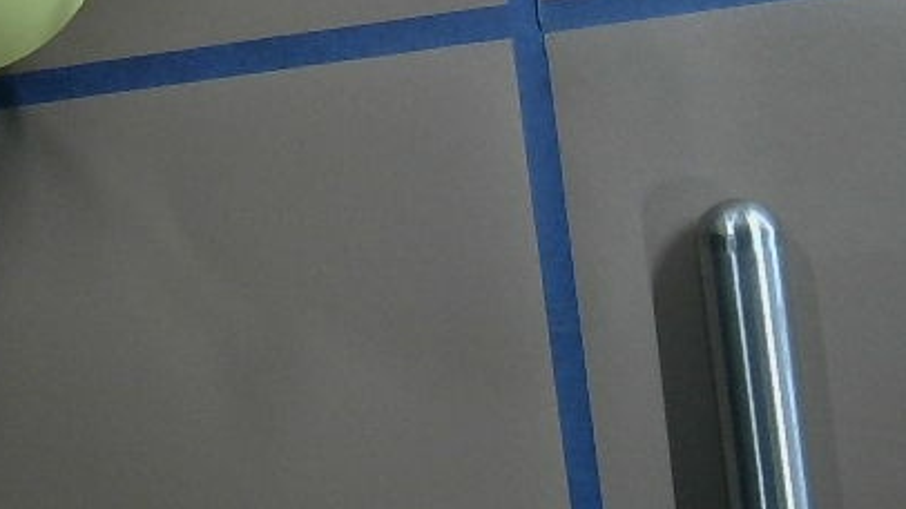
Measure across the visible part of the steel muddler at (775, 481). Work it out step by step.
Actual size ≈ 1.8 cm
Edges: (739, 486), (803, 478)
Size in pixels = √((803 − 739)² + (486 − 478)²) = 64 px
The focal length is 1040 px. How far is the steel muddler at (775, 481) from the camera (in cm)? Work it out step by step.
Depth = focal length × actual size ÷ size in pixels = 1040 × 1.8 ÷ 64 = 29.2 cm
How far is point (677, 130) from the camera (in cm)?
30.4
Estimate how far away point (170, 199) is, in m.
0.31
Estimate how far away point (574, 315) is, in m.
0.31
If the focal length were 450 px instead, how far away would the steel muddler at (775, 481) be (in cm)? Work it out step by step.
Depth = focal length × actual size ÷ size in pixels = 450 × 1.8 ÷ 64 = 12.7 cm
